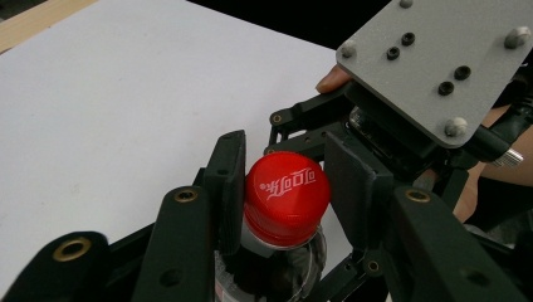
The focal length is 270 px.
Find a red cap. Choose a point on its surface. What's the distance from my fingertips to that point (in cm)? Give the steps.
Where the fingertips would meet: at (291, 166), depth ≈ 11.2 cm
Red cap: at (287, 185), depth ≈ 9.4 cm
Ahead = object depth - fingertip depth = 9.4 - 11.2 = -1.8 cm
Right of the fingertips ≈ -0.3 cm
Down from the fingertips ≈ 0.5 cm
Distance = √(ahead² + right² + down²) = √((-1.8)² + (-0.3)² + 0.5²) = 1.9 cm
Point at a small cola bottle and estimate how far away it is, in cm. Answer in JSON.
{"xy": [270, 273], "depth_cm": 12.5}
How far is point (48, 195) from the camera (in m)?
0.258
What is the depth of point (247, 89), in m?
0.387
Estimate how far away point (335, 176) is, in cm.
9.9
